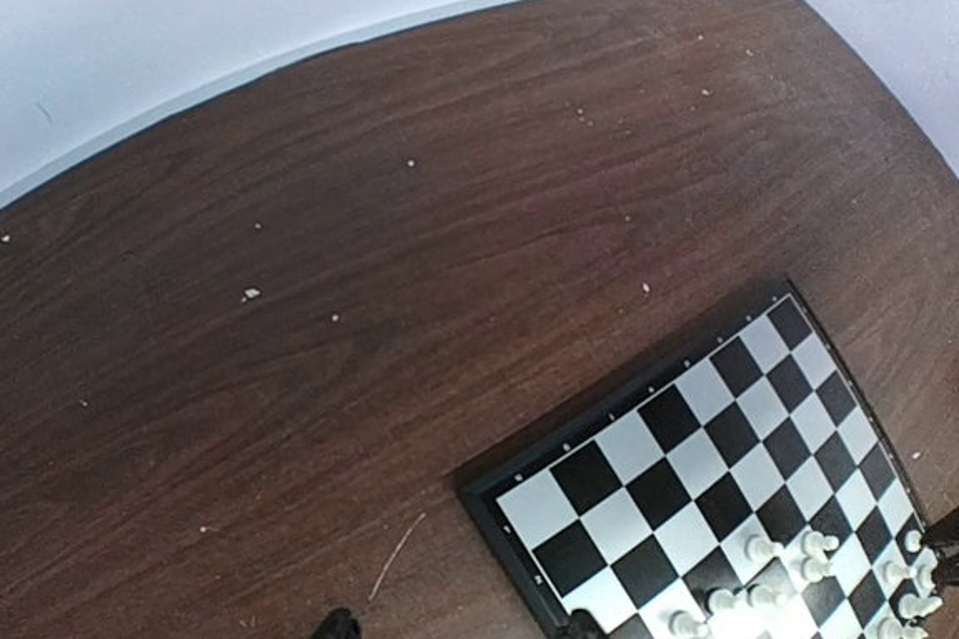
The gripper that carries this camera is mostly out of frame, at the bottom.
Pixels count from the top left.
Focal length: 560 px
how much to move the arm left or right and up or down so it lines up with the pawn near x=685, y=628
Report lengths in cm. -> Correction is 12.6 cm to the right and 16.7 cm down.
Estimate the left/right move needed to align the gripper with the small black-and-white checkered board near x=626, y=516. Report lengths in cm. -> It's 9.1 cm to the right.
i need the depth for the pawn near x=685, y=628
Report lengths in cm. -> 26.8 cm.
Suppose you drive the end effector forward by 7 cm. Would you still come up short of the small black-and-white checkered board? -> yep
